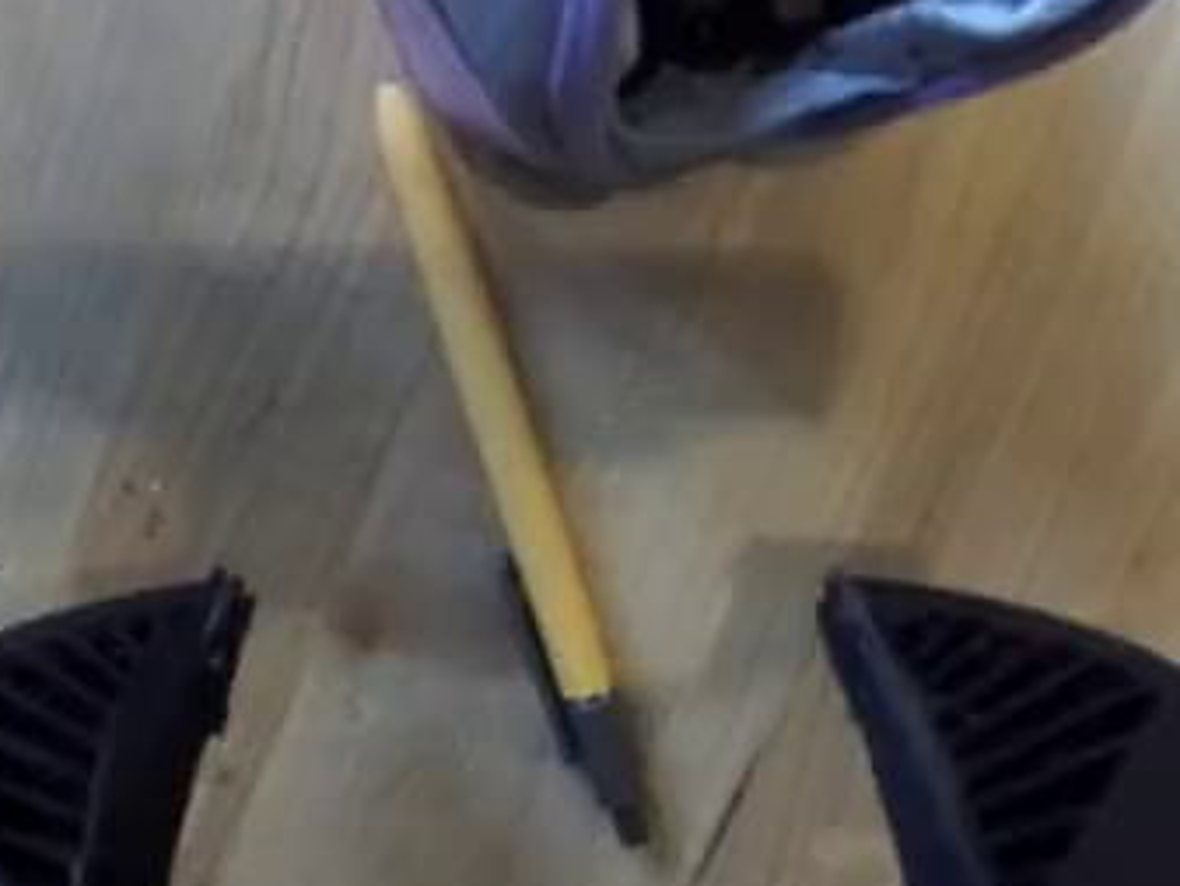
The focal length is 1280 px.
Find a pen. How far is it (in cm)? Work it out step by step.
Position in the image: (505, 421)
Opposite edges: (399, 86), (635, 846)
Apparent span = √((635 - 399)² + (846 - 86)²) = 796 px
Real span ≈ 14.6 cm
Depth = focal length · real span / apparent span = 1280 · 14.6 / 796 = 23.5 cm
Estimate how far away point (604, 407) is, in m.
0.233
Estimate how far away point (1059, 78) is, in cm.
23.3
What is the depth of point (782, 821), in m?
0.259
